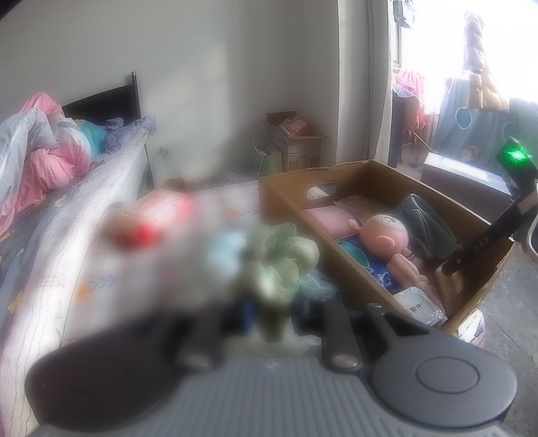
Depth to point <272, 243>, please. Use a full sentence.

The estimated depth of point <272, 243> from the camera is 14.2 centimeters.

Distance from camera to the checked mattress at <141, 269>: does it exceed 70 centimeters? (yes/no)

No.

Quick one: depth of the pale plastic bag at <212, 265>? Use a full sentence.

The pale plastic bag at <212, 265> lies at roughly 26.5 centimeters from the camera.

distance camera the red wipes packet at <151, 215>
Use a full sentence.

The red wipes packet at <151, 215> appears at a camera distance of 48.0 centimeters.

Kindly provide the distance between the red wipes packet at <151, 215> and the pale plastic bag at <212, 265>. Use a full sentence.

Measured point to point, the red wipes packet at <151, 215> and the pale plastic bag at <212, 265> are 29.2 centimeters apart.

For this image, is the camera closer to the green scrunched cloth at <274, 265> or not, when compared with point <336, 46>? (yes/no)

Yes.

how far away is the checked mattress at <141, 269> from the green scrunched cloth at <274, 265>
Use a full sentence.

The distance from the green scrunched cloth at <274, 265> to the checked mattress at <141, 269> is 37.5 centimeters.

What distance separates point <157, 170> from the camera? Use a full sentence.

The camera is separated from point <157, 170> by 184.7 centimeters.

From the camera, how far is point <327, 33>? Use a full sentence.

The distance from the camera to point <327, 33> is 131.6 centimeters.

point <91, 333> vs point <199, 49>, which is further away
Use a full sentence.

Of point <91, 333> and point <199, 49>, the more distant from the viewpoint is point <199, 49>.

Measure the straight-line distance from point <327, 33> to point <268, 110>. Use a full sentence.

Point <327, 33> and point <268, 110> are 82.7 centimeters apart.

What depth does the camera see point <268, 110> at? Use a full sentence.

From the viewpoint of this photo, point <268, 110> is 192.5 centimeters away.

